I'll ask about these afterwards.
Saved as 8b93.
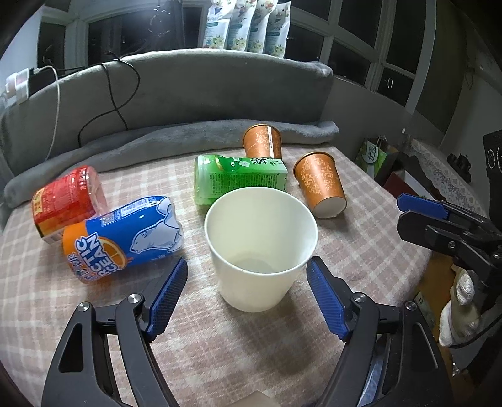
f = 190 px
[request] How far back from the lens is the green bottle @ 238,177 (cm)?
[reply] 22.8 centimetres
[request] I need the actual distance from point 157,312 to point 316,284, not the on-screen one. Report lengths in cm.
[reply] 8.3 centimetres
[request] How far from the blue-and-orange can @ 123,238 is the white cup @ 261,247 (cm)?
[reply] 12.8 centimetres
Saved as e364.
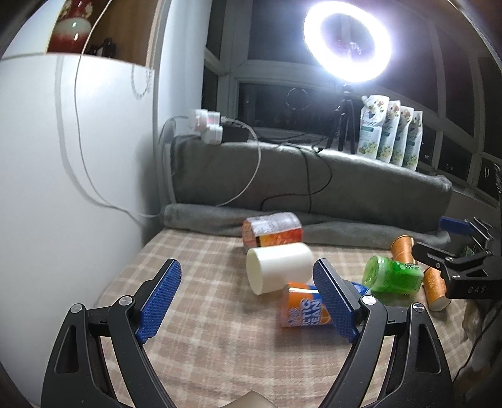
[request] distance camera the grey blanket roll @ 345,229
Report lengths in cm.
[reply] 40.0 centimetres
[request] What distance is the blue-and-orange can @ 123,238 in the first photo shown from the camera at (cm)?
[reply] 14.4 centimetres
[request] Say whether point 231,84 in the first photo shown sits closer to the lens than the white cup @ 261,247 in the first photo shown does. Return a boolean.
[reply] false
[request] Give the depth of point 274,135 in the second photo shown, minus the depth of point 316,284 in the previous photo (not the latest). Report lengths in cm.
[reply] 100.2 centimetres
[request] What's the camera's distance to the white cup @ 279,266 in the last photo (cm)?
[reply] 25.9 centimetres
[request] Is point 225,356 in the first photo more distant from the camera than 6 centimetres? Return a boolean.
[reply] true
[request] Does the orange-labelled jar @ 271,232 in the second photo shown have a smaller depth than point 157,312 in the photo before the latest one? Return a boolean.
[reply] false
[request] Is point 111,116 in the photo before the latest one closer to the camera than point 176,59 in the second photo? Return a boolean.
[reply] true
